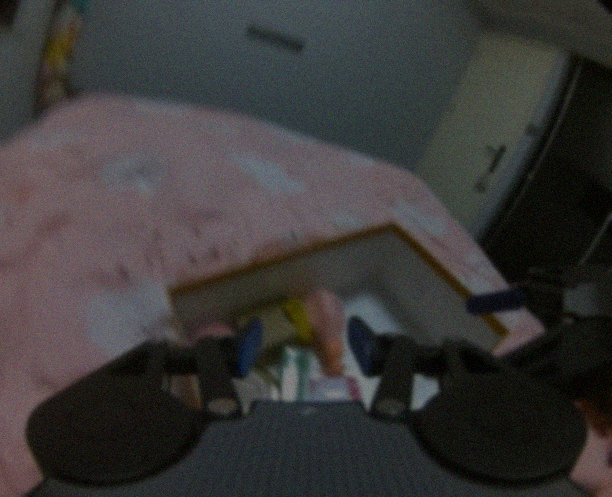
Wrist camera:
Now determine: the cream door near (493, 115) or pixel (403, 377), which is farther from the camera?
cream door near (493, 115)
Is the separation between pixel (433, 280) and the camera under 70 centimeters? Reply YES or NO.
YES
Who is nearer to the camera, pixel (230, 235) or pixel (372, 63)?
pixel (230, 235)
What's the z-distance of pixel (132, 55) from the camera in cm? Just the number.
130.2
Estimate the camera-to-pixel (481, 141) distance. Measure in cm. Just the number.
196.1
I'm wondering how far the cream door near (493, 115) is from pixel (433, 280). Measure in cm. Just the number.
234.4
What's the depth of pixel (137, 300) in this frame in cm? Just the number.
28.3
